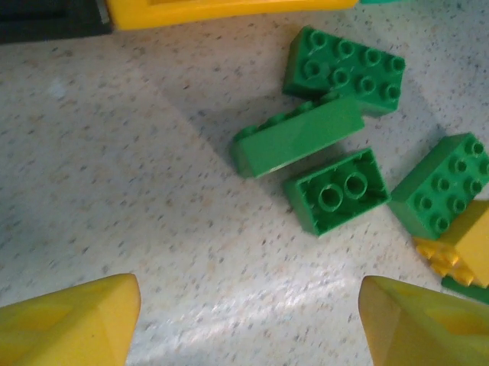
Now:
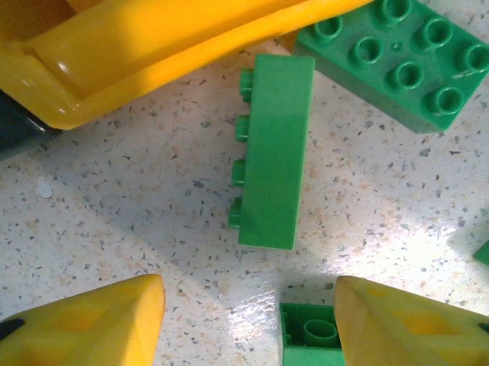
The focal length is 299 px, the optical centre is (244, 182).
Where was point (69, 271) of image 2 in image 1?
[63, 170]
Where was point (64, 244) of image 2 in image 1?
[65, 143]
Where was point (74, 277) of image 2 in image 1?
[67, 177]
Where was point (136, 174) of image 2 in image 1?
[150, 94]
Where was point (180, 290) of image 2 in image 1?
[168, 201]
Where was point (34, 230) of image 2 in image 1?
[36, 126]
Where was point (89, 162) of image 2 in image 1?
[108, 75]
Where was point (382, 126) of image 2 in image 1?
hidden
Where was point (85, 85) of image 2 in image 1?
out of view
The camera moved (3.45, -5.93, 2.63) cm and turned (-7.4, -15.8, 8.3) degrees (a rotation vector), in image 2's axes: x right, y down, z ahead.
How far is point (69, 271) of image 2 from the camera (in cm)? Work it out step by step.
Match in image 1: (63, 170)
Lens distortion: small
Corrected for the turn = (63, 170) rotated by (7.4, 15.8, -8.3) degrees = (158, 152)
Parallax in y = 152 - 271 = -119 px
Pixels from centre = 152 - 182 = -30 px
Depth = (focal length * move down - pixels from centre * move ahead) / parallax = (299 * (-5.93) - (-30) * 2.63) / (-119) = (-1773.07 - (-78.9)) / (-119) = -1694.17 / (-119) = 14.2 cm
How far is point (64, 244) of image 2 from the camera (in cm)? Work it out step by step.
Match in image 1: (65, 143)
Lens distortion: small
Corrected for the turn = (65, 143) rotated by (7.4, 15.8, -8.3) degrees = (155, 128)
Parallax in y = 128 - 244 = -116 px
Pixels from centre = 128 - 182 = -54 px
Depth = (focal length * move down - pixels from centre * move ahead) / parallax = (299 * (-5.93) - (-54) * 2.63) / (-116) = (-1773.07 - (-142.02)) / (-116) = -1631.05 / (-116) = 14.1 cm
